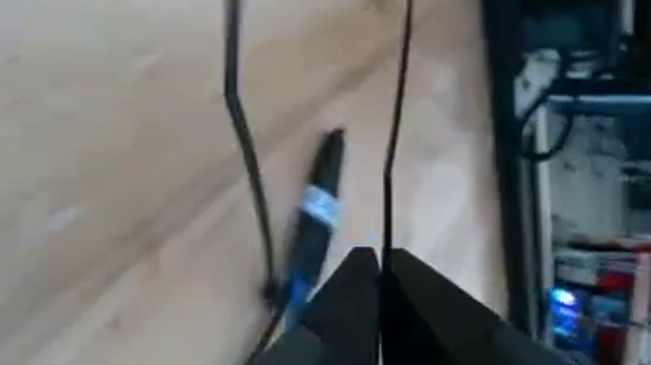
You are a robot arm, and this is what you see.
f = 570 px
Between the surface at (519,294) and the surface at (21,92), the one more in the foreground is the surface at (21,92).
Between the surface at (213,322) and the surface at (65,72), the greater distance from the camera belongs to the surface at (213,322).
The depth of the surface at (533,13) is 39.1 centimeters.
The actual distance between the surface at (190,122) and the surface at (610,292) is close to 372.7 centimeters.
